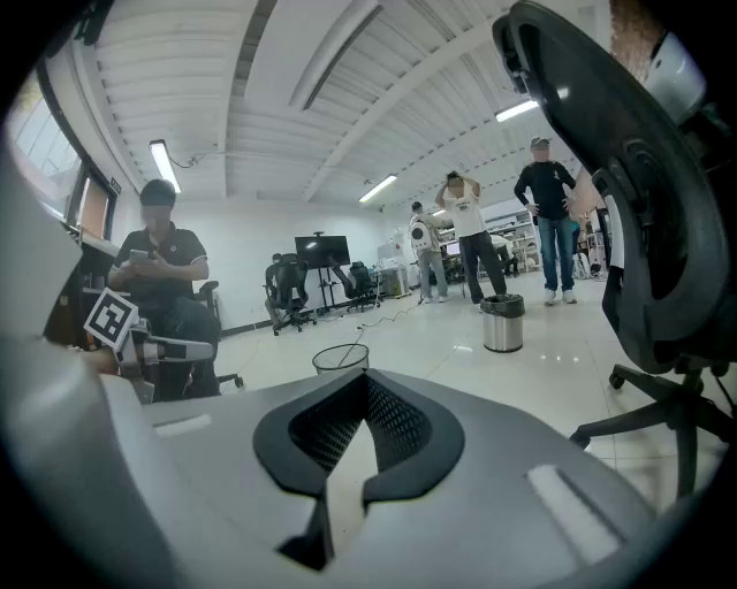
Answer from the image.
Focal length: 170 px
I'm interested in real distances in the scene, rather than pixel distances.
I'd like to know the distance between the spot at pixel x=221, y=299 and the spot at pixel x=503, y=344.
4.0m
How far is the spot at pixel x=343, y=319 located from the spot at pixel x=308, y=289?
1.4m
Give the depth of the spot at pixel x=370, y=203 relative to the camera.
4.9m
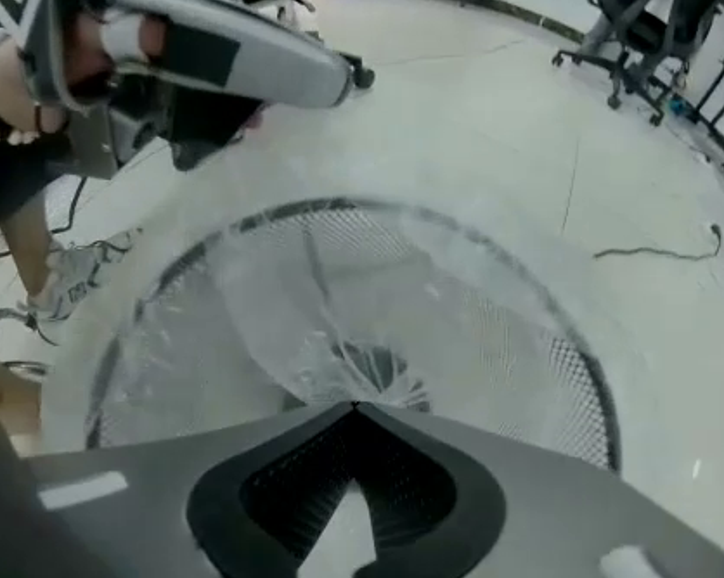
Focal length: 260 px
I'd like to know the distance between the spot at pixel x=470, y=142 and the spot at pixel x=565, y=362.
0.5m
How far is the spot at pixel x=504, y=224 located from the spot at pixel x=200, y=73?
0.5m
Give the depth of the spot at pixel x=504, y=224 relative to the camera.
0.4m
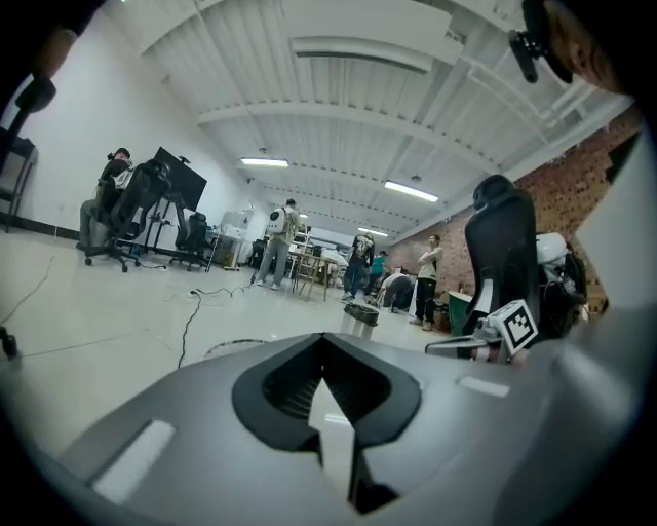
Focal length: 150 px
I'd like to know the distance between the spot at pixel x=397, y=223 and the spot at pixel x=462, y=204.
2.5m
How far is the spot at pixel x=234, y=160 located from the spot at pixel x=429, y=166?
4.7m
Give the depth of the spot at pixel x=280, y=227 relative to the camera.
2.4m
